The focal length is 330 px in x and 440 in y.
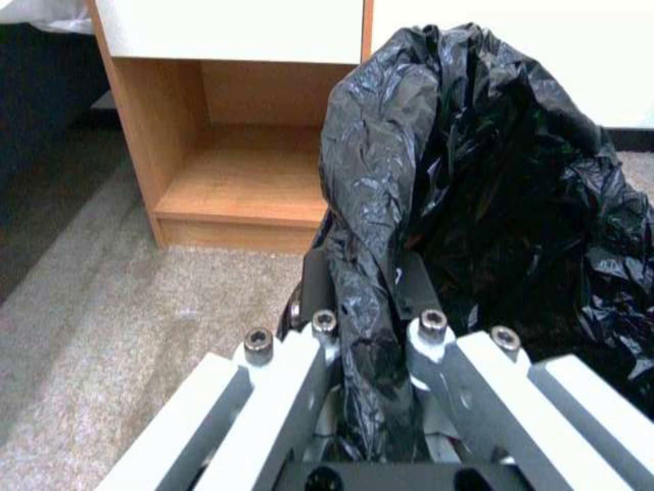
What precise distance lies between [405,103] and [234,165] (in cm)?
62.6

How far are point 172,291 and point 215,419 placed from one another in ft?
1.876

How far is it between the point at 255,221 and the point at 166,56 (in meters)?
0.240

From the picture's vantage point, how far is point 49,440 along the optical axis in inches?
17.10

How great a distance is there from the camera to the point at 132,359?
50.9cm

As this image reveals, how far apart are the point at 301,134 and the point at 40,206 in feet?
1.922

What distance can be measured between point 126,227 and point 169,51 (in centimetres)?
34.0

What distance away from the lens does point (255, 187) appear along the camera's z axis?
2.170 feet

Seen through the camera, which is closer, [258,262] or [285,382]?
[285,382]

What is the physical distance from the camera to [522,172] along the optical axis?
169mm

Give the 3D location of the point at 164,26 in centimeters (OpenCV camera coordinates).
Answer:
(-22.3, -22.6, 45.9)

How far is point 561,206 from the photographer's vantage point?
0.174m

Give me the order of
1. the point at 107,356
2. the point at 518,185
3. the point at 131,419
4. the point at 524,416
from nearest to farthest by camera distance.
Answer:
the point at 524,416, the point at 518,185, the point at 131,419, the point at 107,356

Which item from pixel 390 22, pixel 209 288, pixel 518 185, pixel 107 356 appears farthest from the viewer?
pixel 390 22

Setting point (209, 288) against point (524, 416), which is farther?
point (209, 288)

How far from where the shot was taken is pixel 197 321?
0.553 metres

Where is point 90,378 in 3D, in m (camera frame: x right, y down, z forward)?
(-0.347, 0.149, 0.487)

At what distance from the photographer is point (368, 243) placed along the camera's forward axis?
10.9 cm

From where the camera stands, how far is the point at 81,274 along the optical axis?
2.002 ft

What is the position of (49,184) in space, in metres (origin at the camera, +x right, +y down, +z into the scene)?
(-0.646, -0.104, 0.773)

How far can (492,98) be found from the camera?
147 millimetres

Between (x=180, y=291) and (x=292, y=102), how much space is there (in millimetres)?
418

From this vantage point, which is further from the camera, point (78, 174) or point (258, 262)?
point (78, 174)
